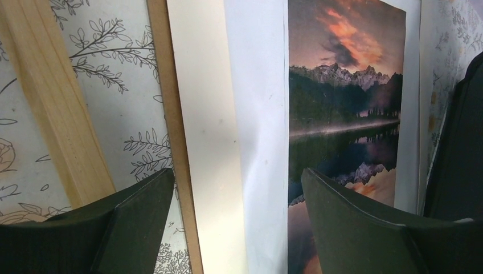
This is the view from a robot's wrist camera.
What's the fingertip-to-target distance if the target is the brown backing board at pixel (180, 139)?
roughly 1.6 inches
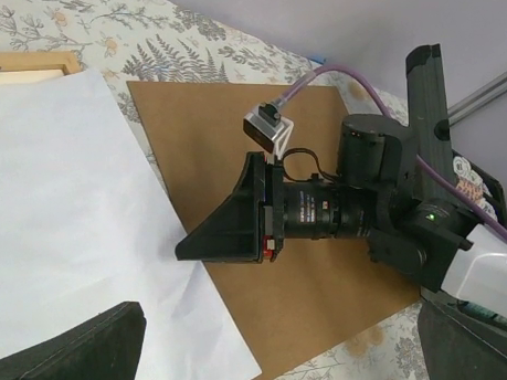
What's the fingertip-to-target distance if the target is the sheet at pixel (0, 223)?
roughly 14.5 inches
